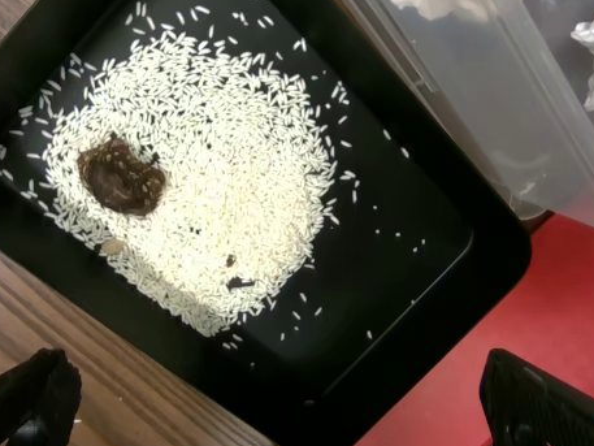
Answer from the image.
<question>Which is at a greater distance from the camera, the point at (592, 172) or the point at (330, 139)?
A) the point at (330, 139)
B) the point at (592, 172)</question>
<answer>A</answer>
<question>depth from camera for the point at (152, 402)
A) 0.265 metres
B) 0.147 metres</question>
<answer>A</answer>
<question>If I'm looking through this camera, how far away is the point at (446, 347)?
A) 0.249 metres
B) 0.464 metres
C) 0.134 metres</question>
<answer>A</answer>
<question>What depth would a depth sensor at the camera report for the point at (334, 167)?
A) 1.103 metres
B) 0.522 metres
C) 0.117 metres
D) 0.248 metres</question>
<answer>D</answer>
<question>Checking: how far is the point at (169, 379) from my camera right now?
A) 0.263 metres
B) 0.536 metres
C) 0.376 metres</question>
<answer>A</answer>
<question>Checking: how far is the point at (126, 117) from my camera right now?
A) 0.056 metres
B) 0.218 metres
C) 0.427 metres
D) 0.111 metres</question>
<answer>B</answer>
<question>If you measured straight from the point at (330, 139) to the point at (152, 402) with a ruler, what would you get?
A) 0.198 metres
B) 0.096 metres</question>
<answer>A</answer>
